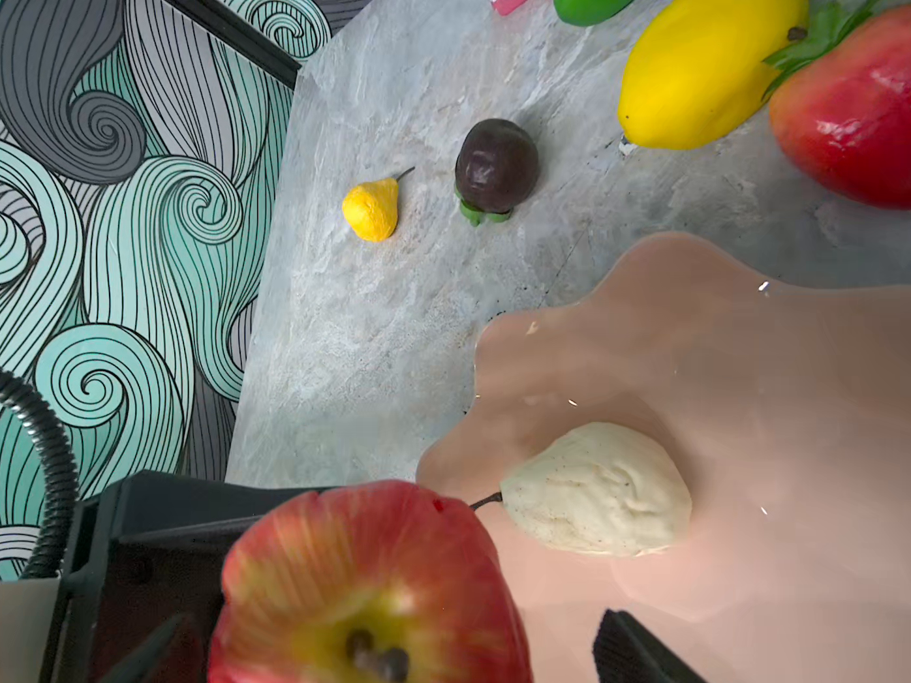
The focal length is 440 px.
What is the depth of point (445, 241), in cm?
40.4
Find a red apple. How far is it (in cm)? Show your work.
Location: (371, 680)
Edge pixels: (215, 632), (523, 632)
Apparent span = 523 − 215 = 308 px
True span ≈ 5.4 cm
Distance from the camera = focal length × true span ÷ apparent span = 440 × 5.4 ÷ 308 = 7.7 cm
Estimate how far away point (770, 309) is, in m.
0.185
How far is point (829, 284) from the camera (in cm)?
20.6
